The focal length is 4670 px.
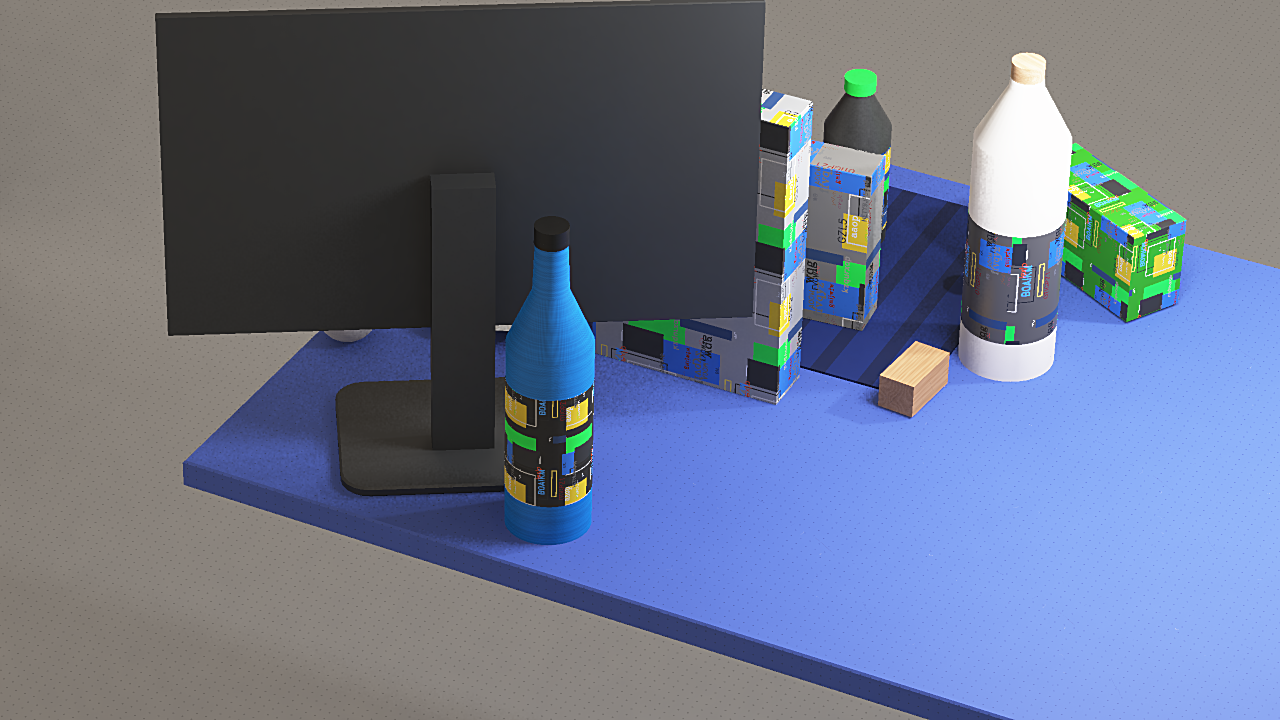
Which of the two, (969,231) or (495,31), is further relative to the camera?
(969,231)

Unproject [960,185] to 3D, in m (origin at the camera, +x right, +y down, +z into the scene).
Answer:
(0.312, -0.170, 4.550)

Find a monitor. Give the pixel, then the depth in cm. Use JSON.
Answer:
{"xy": [452, 189], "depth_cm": 398.7}

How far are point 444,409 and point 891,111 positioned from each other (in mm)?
2422

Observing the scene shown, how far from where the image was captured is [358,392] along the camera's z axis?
420.8 centimetres

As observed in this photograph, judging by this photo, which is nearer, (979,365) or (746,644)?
(746,644)

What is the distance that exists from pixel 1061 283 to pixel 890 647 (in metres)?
0.60

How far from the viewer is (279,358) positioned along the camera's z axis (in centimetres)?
589.6

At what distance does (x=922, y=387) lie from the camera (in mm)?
4207

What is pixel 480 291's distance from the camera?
404.6cm

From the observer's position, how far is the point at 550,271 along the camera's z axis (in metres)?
3.91

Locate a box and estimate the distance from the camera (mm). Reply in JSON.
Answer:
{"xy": [843, 235], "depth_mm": 4276}

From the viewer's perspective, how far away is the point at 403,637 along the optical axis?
5.41 m

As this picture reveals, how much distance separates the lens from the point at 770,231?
13.542 feet

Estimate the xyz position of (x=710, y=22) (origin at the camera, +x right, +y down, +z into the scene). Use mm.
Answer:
(60, -285, 3950)

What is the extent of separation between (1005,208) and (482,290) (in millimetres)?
483

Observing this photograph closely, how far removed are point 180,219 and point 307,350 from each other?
308mm

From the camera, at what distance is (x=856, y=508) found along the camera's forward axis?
13.421ft
